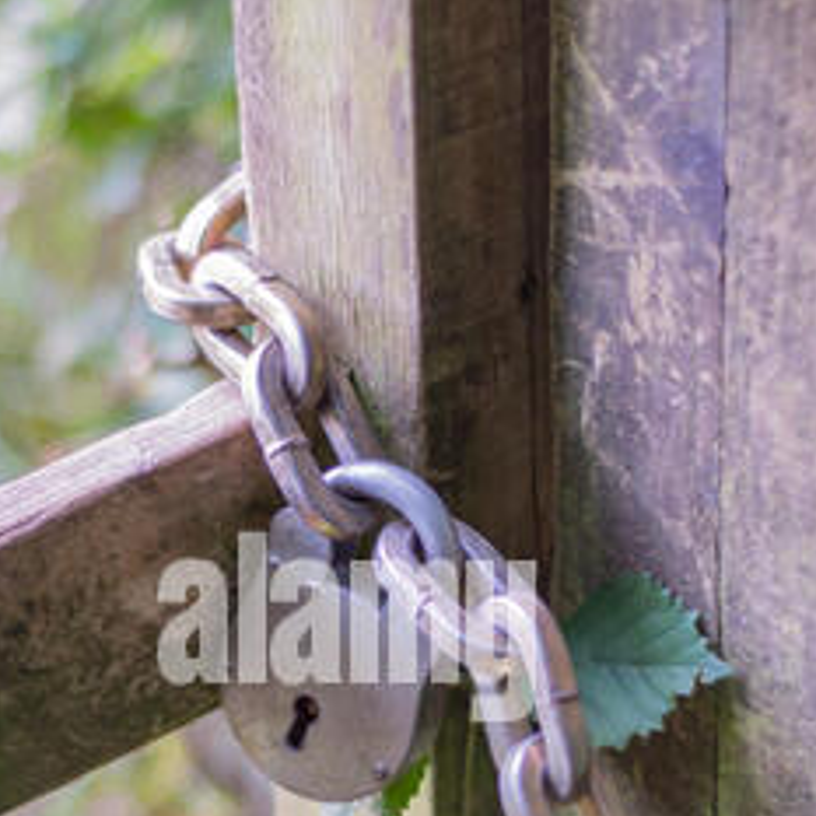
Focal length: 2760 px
The sunlit leaf at pixel (x=635, y=656) appears at a camera distance of 77.1 centimetres.
The padlock at pixel (x=337, y=705) appears at a camera distance of 77.4 centimetres.
The metal chain appears at a camera distance of 73.5 centimetres.
Pixel (x=436, y=358) appears at a camera distance of 75.6 centimetres.
